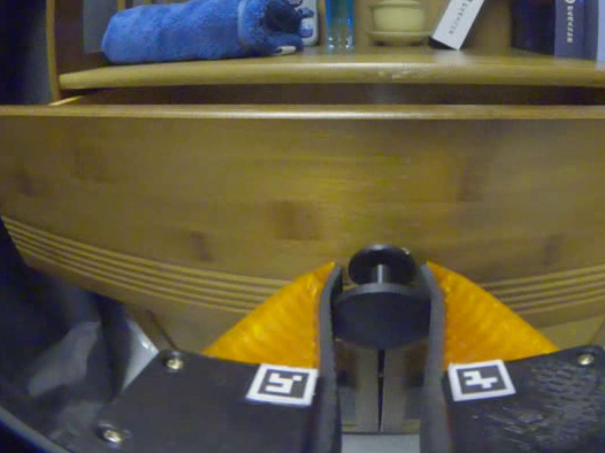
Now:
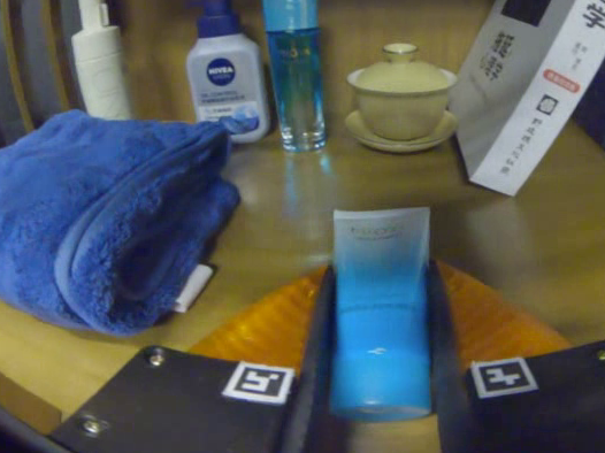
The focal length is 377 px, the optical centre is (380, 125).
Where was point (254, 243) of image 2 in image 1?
[316, 47]
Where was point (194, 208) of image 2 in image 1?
[290, 26]
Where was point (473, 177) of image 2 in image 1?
[432, 35]
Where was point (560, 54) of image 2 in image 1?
out of view
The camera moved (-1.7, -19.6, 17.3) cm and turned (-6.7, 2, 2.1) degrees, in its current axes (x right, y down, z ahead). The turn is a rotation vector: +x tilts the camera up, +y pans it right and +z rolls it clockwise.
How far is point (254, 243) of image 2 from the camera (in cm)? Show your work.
In image 1: (316, 47)
Lens distortion: too large to triangulate
Estimated depth ≈ 17.6 cm
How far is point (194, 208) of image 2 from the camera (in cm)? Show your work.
In image 1: (290, 26)
Lens distortion: too large to triangulate
Estimated depth ≈ 16.4 cm
